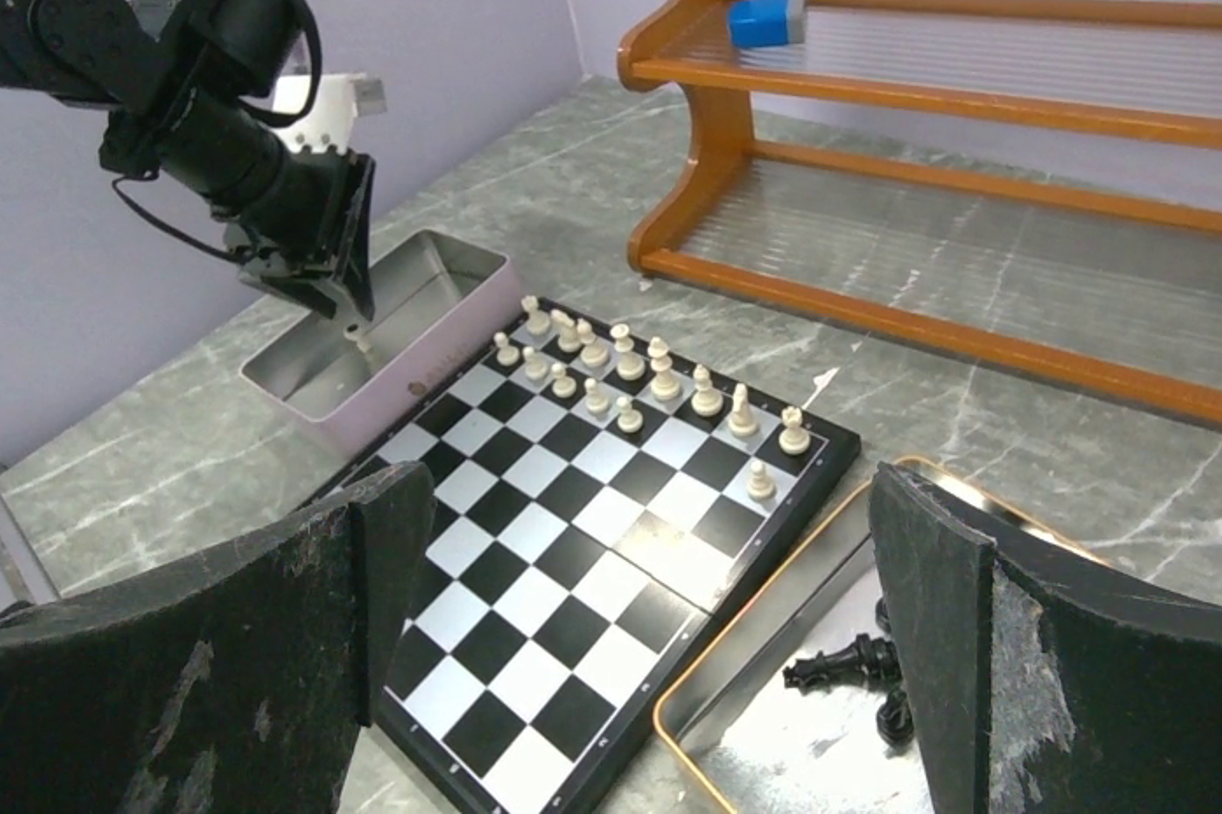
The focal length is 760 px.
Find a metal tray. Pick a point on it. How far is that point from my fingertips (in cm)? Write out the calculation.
Where the fingertips would meet: at (647, 485), depth ≈ 14.9 cm
Metal tray: at (454, 324), depth ≈ 55.3 cm
Ahead = object depth - fingertip depth = 55.3 - 14.9 = 40.4 cm
Right of the fingertips ≈ -15.7 cm
Down from the fingertips ≈ -6.6 cm
Total distance = sqrt(ahead^2 + right^2 + down^2) = sqrt(40.4^2 + (-15.7)^2 + (-6.6)^2) = 43.8 cm
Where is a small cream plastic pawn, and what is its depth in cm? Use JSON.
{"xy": [501, 336], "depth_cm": 54.0}
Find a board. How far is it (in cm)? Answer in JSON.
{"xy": [610, 543], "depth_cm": 42.9}
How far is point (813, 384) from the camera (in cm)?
50.7
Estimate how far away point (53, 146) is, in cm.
57.1
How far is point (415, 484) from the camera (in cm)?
14.1
